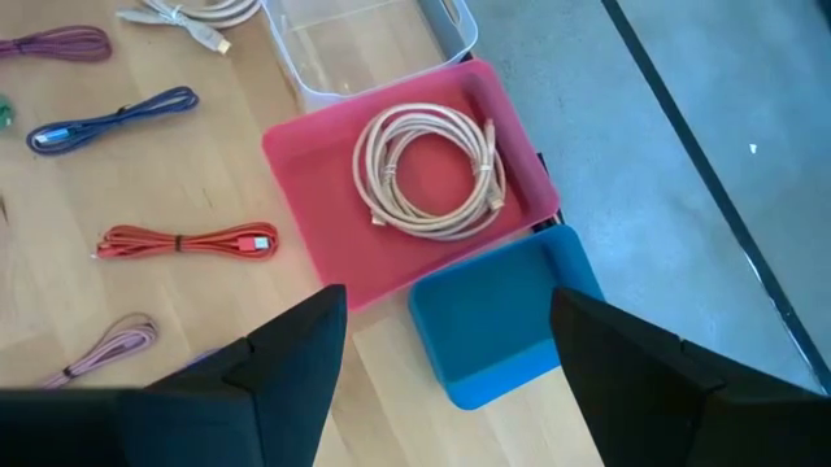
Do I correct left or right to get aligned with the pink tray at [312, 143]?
left
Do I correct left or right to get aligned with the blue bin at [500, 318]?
right
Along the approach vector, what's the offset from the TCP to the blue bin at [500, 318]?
306 mm
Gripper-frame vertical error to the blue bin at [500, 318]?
198 mm down
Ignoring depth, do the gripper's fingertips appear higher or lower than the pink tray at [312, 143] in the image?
lower
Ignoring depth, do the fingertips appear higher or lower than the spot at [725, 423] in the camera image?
higher
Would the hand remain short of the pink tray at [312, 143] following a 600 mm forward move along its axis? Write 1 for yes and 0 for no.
0
